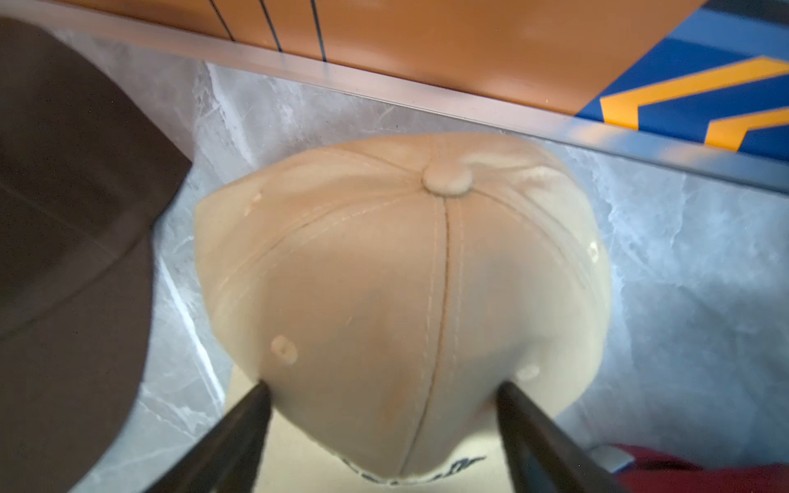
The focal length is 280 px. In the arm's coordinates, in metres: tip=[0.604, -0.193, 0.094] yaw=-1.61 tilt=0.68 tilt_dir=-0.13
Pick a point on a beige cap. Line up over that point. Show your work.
Beige cap: pixel (404, 269)
Going straight down, the gripper lands at: (386, 397)
Offset right in the image ≈ 0.003 m
Offset up in the image ≈ 0.039 m
Image right, in the arm's axes = (cos(yaw), sin(yaw)) = (cos(-1.61), sin(-1.61)) = (-0.039, -0.999)
Image up, in the arm's axes = (-sin(yaw), cos(yaw)) = (0.999, -0.039)
Move = offset right * image right + offset up * image up = 0.003 * (-0.039, -0.999) + 0.039 * (0.999, -0.039) = (0.039, -0.005) m
Goal = tip + move = (0.604, -0.193) + (0.039, -0.005) = (0.643, -0.198) m
Length of the move = sqrt(0.039^2 + (-0.005)^2) = 0.039 m
Lined up before the move (within 0.02 m)? 0.039 >= 0.02, so no
